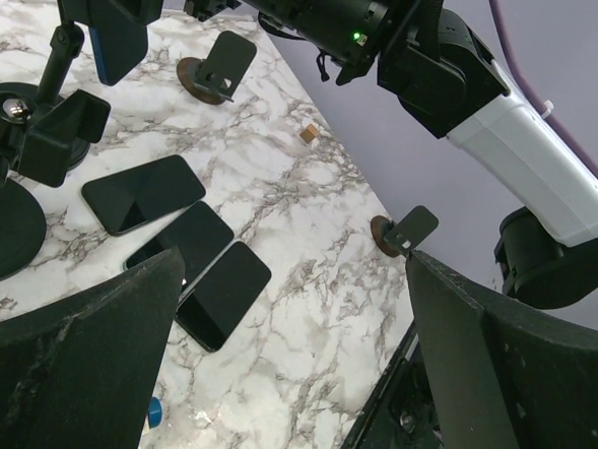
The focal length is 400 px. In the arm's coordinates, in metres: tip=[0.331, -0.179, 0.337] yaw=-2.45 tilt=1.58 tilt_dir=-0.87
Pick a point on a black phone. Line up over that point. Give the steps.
Black phone: at (200, 235)
Where the gripper would land: (63, 417)
Gap right in the image: about 0.078 m
Gap up in the image: about 0.223 m
Image right, in the arm's axes = (cos(yaw), sin(yaw)) = (cos(-2.45), sin(-2.45)) = (-0.770, -0.638)
Image up, in the arm's axes = (-sin(yaw), cos(yaw)) = (0.638, -0.770)
Move = gap right * image right + gap up * image up = 0.078 * (-0.770, -0.638) + 0.223 * (0.638, -0.770) = (0.082, -0.221) m
Goal = tip + move = (0.331, -0.179) + (0.082, -0.221) = (0.413, -0.400) m
Distance to move = sqrt(0.082^2 + (-0.221)^2) = 0.236 m
Already lined up (within 0.02 m)? 0.236 >= 0.02, so no
